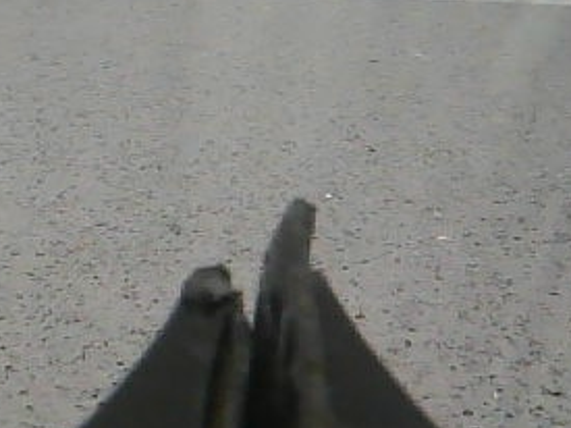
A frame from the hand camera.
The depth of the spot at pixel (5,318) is 32.2 cm.
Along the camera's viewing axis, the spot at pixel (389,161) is 46.6 cm out.
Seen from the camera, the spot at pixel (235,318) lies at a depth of 11.1 cm.
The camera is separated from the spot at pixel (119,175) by 43.3 cm.
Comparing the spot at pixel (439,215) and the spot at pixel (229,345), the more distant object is the spot at pixel (439,215).
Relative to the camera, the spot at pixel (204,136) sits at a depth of 48.0 cm.
